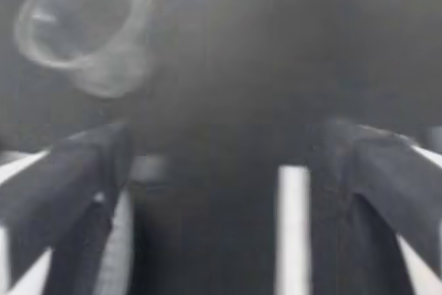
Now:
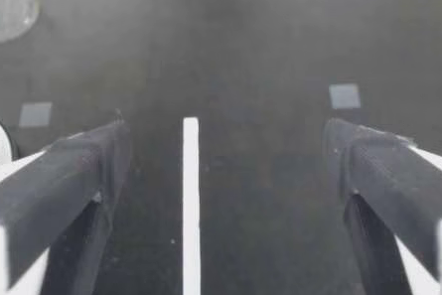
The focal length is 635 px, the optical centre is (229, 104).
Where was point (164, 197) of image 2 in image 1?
[271, 249]
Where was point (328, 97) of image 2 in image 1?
[432, 140]
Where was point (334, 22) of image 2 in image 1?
[436, 57]
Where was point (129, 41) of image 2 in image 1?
[230, 89]
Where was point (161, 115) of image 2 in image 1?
[264, 165]
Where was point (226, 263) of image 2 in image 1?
out of view
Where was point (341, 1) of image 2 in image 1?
out of view
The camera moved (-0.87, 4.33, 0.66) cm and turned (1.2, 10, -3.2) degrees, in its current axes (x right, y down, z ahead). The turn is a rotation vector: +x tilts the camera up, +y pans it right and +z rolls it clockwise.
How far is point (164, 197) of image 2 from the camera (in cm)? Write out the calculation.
Match in image 1: (271, 249)
Lens distortion: small
Corrected for the turn = (271, 249) rotated by (-1.2, -10, 3.2) degrees = (151, 263)
Disparity in y = 263 - 197 = 66 px
Pixels from centre = 263 - 104 = 159 px
Depth = (focal length × move down - pixels from centre × move ahead) / disparity = (635 × 4.33 - 159 × 0.66) / 66 = (2749.55 - 104.94) / 66 = 2644.61 / 66 = 40.1 cm
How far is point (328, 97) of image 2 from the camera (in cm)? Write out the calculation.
Match in image 1: (432, 140)
Lens distortion: small
Corrected for the turn = (432, 140) rotated by (-1.2, -10, 3.2) degrees = (313, 160)
Disparity in y = 160 - 97 = 63 px
Pixels from centre = 160 - 104 = 56 px
Depth = (focal length × move down - pixels from centre × move ahead) / disparity = (635 × 4.33 - 56 × 0.66) / 63 = (2749.55 - 36.96) / 63 = 2712.59 / 63 = 43.1 cm
